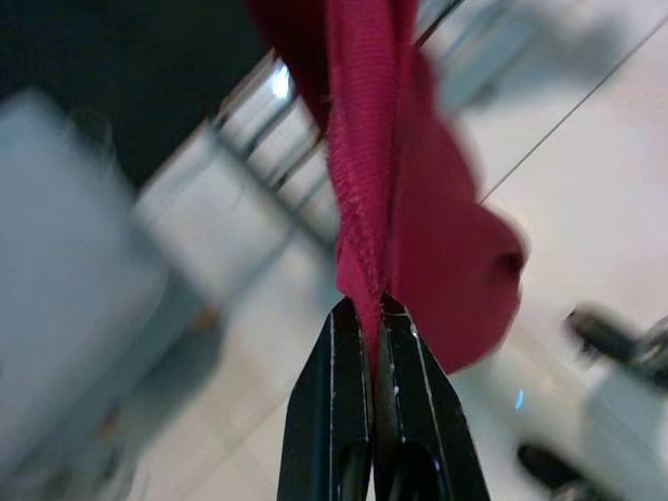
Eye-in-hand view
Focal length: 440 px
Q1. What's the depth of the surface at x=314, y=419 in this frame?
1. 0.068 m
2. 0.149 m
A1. 1.

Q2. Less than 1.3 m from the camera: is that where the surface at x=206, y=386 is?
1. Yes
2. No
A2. 1.

